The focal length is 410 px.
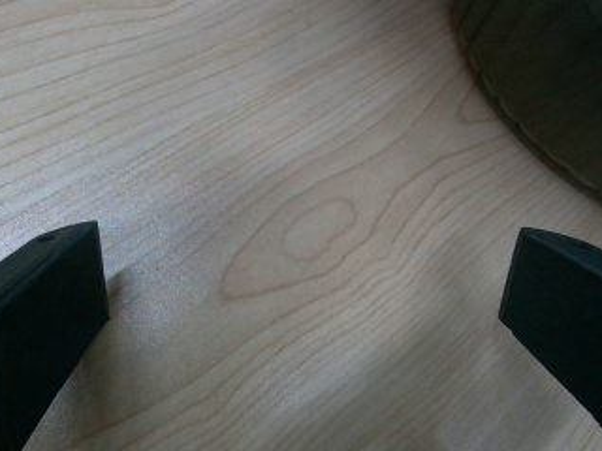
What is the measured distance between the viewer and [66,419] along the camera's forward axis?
0.082 meters

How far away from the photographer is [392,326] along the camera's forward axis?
0.347ft

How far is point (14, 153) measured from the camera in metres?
0.103

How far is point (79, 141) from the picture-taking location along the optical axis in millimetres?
109

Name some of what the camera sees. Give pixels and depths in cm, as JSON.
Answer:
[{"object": "tabletop", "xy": [309, 273], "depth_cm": 10.7}]

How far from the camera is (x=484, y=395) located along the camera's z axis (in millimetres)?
103

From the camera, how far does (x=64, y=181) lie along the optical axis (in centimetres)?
10.3

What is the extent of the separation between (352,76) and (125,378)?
114mm

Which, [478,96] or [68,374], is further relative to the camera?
[478,96]

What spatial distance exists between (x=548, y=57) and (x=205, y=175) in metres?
0.103

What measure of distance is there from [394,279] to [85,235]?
76 mm

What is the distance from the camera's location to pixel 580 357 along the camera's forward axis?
0.076m

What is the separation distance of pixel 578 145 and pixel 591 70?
23 millimetres

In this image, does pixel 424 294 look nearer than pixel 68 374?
No

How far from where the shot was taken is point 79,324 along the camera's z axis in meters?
0.072

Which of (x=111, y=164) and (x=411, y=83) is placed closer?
(x=111, y=164)

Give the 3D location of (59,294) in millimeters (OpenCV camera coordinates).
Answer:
(-41, 12, 66)

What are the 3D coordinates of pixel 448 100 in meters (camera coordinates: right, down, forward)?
(0.050, -0.042, 0.143)
